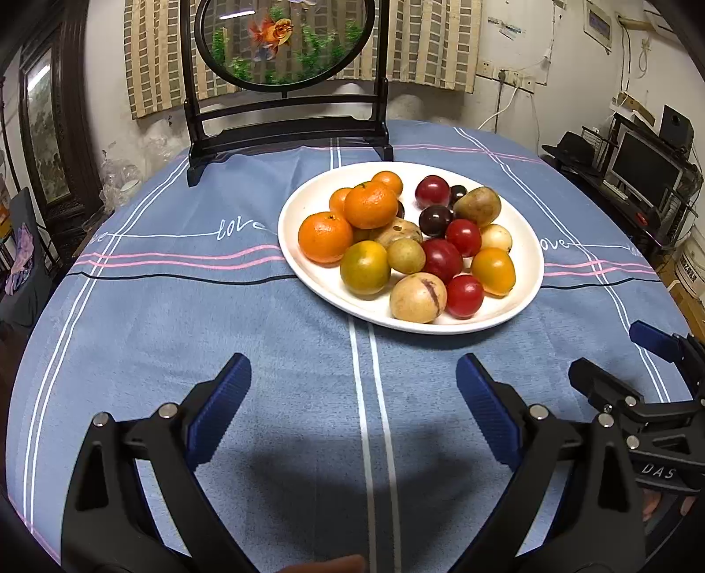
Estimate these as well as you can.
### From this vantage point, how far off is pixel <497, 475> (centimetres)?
11.5

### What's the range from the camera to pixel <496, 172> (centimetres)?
39.6

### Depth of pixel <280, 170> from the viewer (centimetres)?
37.5

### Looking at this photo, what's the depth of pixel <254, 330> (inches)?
7.5

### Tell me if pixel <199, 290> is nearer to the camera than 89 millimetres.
No.

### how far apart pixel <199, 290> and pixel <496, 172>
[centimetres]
46.9

